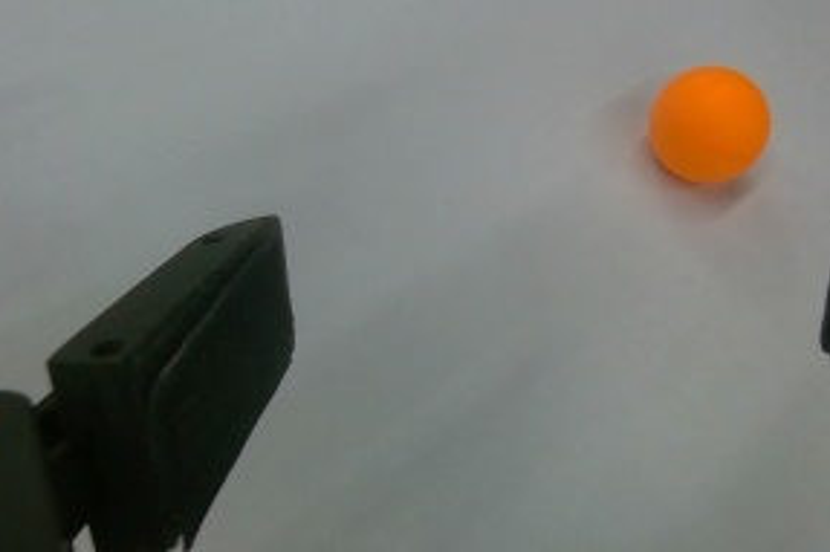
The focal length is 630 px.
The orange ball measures 0.037 m across.
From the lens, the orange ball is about 0.201 m away.
